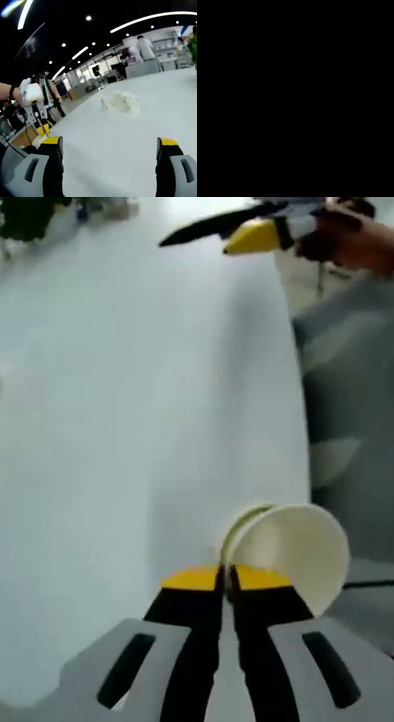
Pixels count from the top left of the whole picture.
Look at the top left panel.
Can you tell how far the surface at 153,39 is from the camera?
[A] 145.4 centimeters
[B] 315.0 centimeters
B

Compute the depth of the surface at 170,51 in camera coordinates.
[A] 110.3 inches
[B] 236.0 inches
A

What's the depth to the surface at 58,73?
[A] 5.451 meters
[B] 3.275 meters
A

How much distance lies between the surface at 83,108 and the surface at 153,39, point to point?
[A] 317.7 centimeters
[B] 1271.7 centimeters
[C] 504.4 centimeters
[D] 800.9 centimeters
C

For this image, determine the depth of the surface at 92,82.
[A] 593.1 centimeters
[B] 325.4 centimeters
A

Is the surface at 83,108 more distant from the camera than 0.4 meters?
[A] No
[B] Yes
B

